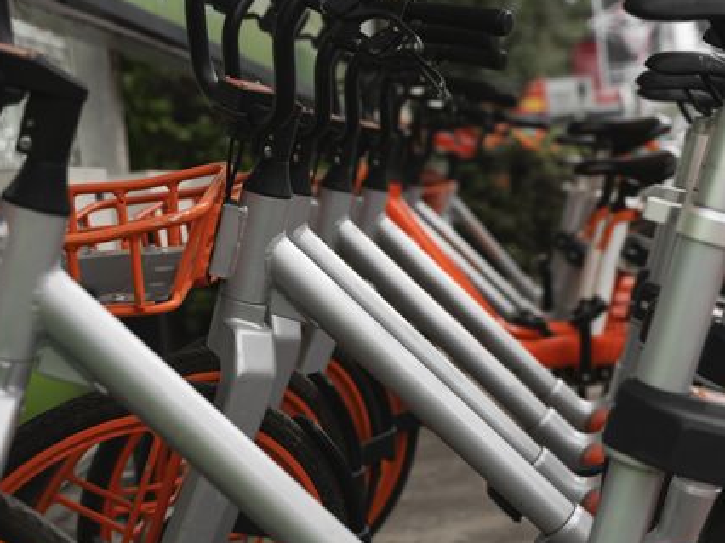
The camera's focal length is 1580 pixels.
1. How long is the silver bicycle frame tube @ [428, 399], as best you can tell?
2.0 ft.
2. How long is the black handlebar grip @ [463, 17], as best you can tell?
0.5 ft.
3. Tell me how wide the silver bicycle frame tube @ [428, 399] is.
0.2 ft.
4. How wide does the black handlebar grip @ [463, 17] measure?
0.1 ft.
